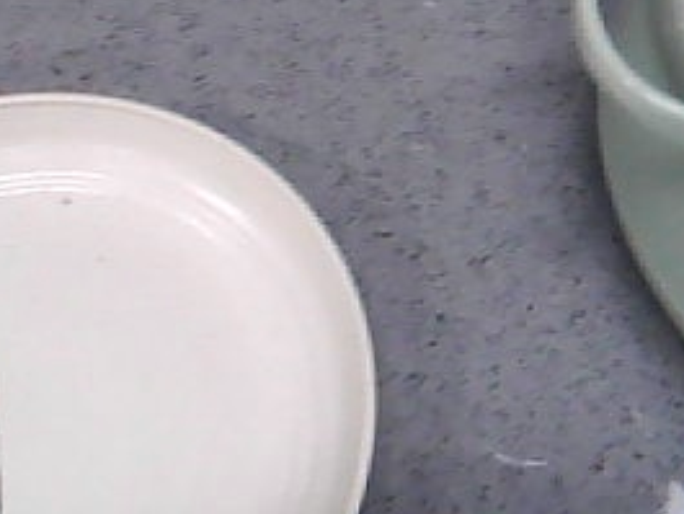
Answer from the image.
### Can you tell how far the spot at pixel 316,182 is from the camera?
425 millimetres

### The spot at pixel 96,76 — depth?
440 millimetres

### please estimate depth for the spot at pixel 145,151
403 millimetres

### What's the range from the camera to the spot at pixel 558,112?
444 millimetres

